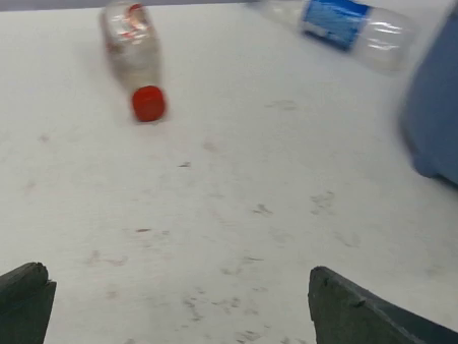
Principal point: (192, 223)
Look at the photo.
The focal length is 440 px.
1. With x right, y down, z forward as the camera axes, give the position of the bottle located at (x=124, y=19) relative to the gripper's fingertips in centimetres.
(-7.4, -25.2, 35.6)
